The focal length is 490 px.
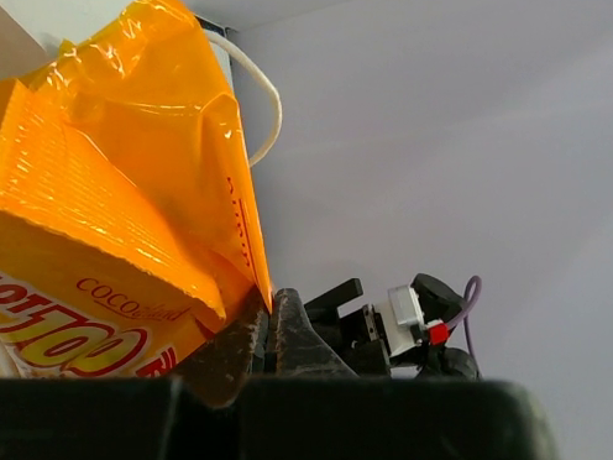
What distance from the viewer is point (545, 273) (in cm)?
79.8

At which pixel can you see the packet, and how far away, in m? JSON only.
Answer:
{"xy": [95, 240], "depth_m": 0.102}

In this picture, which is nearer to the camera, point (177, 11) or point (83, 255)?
point (83, 255)

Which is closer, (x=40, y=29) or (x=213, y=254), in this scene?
(x=213, y=254)

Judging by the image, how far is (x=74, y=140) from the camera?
11.1 centimetres

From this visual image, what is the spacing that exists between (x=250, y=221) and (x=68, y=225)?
0.150 ft

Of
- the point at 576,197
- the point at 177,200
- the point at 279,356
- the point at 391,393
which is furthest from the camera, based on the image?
the point at 576,197

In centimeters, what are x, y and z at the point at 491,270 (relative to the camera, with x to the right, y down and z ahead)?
(31.4, 6.9, 83.0)

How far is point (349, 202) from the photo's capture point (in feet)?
3.00

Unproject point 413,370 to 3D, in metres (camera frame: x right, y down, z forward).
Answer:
(0.125, 0.164, 0.566)

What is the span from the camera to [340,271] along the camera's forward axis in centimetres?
94.0

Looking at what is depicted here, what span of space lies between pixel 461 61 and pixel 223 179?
2.560ft

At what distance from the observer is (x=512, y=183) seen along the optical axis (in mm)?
800

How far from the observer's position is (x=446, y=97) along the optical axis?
823 millimetres

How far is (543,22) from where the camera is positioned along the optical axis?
0.75m

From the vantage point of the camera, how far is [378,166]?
2.899 ft

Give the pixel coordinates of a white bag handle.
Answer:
(261, 95)

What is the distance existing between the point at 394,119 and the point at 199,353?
2.687 ft
